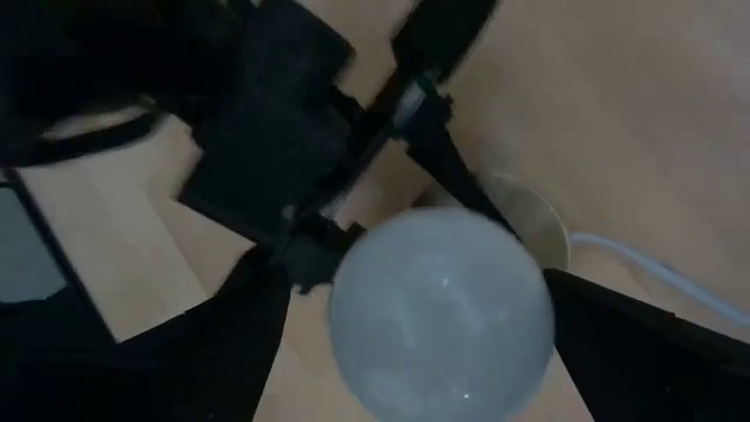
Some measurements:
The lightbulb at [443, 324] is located 2.1 centimeters from the end effector's fingertips.
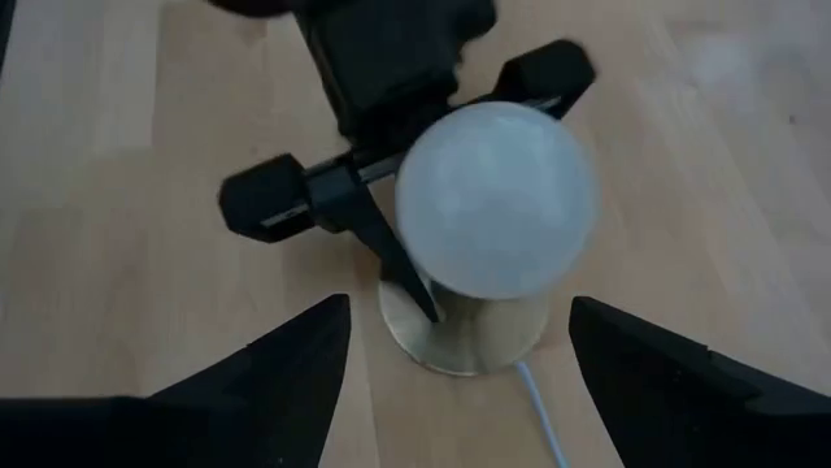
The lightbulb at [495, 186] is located 3.9 centimeters from the end effector's fingertips.
